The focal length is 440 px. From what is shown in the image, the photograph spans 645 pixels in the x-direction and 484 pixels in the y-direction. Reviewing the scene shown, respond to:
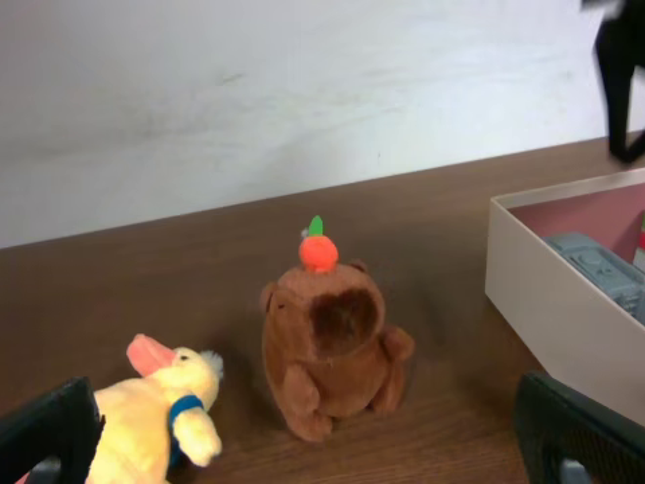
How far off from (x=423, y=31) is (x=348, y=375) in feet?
1.520

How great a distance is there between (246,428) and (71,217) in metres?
0.463

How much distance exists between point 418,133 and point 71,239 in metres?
0.509

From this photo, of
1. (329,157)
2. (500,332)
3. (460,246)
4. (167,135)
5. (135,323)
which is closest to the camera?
(500,332)

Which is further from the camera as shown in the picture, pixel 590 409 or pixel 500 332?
pixel 500 332

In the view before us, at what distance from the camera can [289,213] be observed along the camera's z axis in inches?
22.66

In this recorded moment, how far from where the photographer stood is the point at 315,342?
0.243 metres

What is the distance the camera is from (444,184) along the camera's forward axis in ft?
1.909

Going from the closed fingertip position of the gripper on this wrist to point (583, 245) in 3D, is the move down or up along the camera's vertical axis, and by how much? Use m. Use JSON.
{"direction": "up", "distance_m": 0.032}

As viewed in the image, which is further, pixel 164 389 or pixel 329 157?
pixel 329 157

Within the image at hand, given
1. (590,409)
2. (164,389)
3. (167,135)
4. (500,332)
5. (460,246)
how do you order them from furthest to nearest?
(167,135), (460,246), (500,332), (164,389), (590,409)

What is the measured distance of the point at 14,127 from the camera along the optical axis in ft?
1.779

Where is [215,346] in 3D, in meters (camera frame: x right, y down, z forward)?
(-0.092, 0.089, 0.371)

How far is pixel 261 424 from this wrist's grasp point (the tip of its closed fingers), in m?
0.223

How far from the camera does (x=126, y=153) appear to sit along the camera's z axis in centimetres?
57.6

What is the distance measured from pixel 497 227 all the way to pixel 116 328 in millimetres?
352

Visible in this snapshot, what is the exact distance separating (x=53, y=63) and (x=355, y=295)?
503mm

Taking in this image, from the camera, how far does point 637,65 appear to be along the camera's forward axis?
233 mm

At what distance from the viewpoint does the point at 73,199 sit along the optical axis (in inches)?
23.39

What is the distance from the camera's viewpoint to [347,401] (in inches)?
10.66

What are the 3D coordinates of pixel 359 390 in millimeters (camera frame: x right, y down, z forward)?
(23, 92, 270)

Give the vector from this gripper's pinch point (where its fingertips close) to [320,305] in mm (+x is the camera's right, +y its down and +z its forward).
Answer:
(2, 1, 144)

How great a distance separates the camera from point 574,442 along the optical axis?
0.076 metres

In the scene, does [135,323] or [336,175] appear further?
[336,175]

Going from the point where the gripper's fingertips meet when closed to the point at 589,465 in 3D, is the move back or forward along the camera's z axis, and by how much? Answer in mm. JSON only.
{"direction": "back", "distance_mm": 22}

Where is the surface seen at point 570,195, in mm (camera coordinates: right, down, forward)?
(190, -36, 338)

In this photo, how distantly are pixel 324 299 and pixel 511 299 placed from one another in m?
0.171
